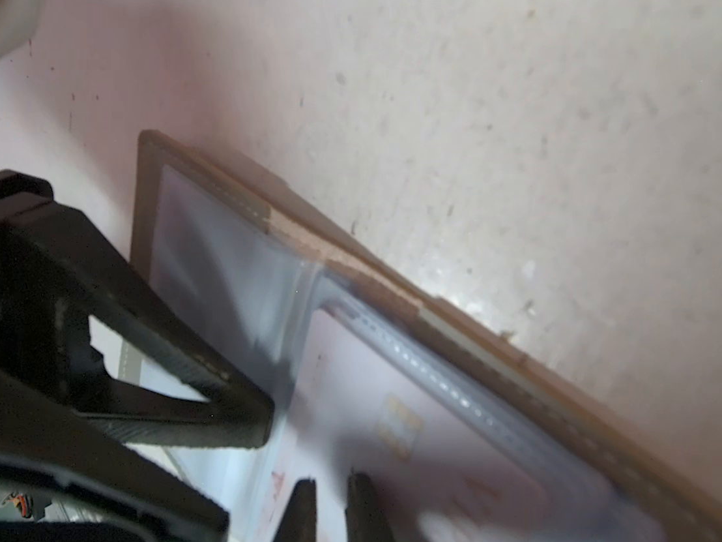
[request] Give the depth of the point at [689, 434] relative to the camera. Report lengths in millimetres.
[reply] 66 mm.
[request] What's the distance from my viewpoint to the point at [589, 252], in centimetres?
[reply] 6.8 cm.
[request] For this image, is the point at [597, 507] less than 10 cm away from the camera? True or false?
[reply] True.
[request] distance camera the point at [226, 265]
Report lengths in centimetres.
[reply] 11.9 cm.
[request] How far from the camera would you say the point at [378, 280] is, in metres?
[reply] 0.094 m.
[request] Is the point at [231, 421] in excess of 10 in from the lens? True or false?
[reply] False.
